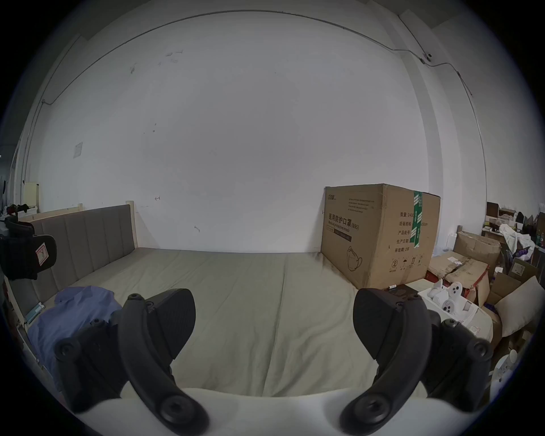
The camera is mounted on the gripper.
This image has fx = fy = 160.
Give the 3D distance separating point [259, 82] and point [139, 199]. Answer: 1317 mm.
depth of point [139, 199] Answer: 991 mm.
In this image, which is closer: point [211, 107] or point [338, 282]? Answer: Point [338, 282].
